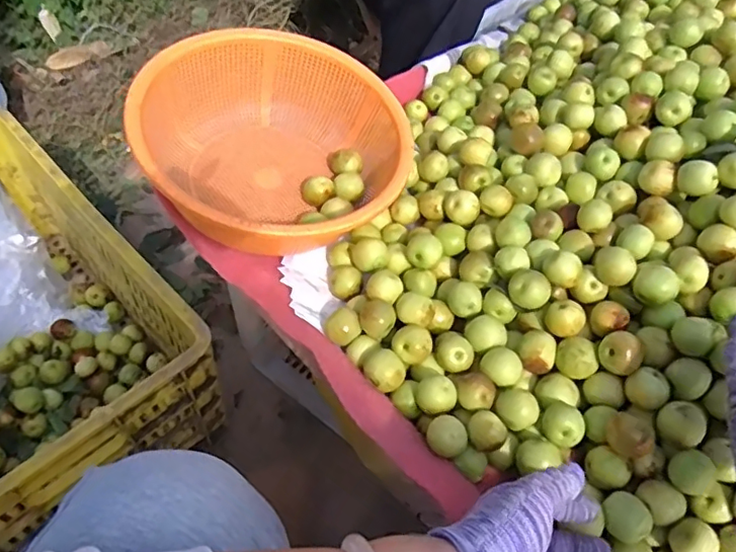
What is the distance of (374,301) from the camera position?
20.51 inches

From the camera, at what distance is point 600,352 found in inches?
18.51

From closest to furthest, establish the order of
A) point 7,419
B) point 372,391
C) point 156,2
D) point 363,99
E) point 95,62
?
point 372,391 → point 363,99 → point 7,419 → point 95,62 → point 156,2

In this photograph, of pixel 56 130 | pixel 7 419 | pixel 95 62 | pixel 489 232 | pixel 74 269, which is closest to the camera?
pixel 489 232

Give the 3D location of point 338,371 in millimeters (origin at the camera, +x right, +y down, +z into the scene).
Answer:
(-24, 78, 480)

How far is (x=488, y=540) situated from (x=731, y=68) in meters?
0.585

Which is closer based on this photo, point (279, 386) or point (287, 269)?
point (287, 269)

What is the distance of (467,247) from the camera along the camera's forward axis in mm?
573

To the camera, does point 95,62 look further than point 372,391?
Yes

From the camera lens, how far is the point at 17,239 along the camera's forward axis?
0.938 metres

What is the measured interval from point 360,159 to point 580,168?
0.233m

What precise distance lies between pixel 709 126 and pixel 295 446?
2.167ft

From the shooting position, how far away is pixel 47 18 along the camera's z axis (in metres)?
1.573

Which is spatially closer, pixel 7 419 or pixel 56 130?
pixel 7 419

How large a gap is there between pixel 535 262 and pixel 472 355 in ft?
0.332

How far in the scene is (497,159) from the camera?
637mm

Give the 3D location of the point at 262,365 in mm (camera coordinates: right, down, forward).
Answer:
(-165, 139, 914)

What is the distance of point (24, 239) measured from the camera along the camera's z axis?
93.6 cm

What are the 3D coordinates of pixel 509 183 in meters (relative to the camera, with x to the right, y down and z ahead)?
(0.144, -0.094, 0.590)

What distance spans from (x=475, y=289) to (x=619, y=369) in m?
0.137

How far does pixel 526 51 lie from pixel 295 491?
2.103 ft

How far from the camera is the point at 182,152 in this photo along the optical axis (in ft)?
2.019

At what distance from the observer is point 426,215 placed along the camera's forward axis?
1.969ft
